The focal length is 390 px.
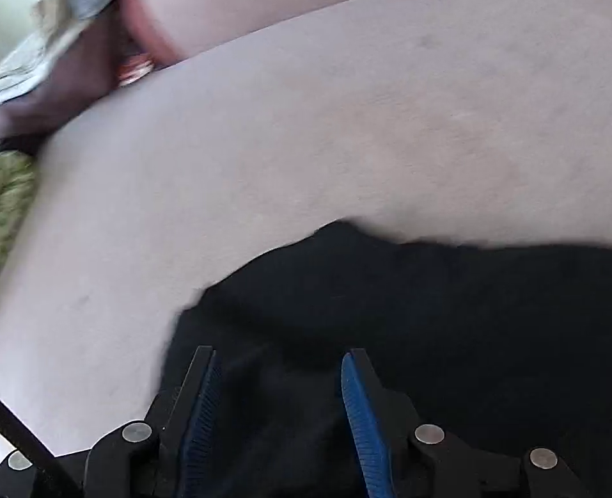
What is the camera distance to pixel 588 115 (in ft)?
0.668

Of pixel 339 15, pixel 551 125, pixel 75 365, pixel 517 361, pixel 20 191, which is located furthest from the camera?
pixel 20 191

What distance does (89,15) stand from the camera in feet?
1.877

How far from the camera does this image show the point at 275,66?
0.411 metres

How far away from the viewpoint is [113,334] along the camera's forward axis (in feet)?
1.059

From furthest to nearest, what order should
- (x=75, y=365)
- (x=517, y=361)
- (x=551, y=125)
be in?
(x=75, y=365)
(x=551, y=125)
(x=517, y=361)

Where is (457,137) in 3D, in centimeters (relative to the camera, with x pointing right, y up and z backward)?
(10.5, 7.6, -24.9)

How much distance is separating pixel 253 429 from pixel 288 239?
5.40 inches

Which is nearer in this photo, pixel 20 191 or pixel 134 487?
pixel 134 487

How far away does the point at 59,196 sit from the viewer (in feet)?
1.853

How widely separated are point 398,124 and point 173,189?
234mm

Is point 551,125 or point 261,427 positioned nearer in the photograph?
point 261,427

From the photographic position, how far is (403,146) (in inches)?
10.57

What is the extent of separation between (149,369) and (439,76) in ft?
1.080

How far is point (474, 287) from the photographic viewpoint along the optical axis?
181mm

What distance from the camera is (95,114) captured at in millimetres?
658

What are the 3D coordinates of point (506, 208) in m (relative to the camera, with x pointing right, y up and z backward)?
(0.118, 0.024, -0.209)

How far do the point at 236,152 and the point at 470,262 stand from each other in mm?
249

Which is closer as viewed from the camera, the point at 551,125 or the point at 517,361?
the point at 517,361

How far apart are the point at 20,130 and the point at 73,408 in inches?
29.52

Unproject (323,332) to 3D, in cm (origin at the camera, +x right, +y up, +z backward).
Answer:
(1.0, -4.5, -21.0)

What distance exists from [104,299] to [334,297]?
0.851 feet

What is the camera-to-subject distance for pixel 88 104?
663mm
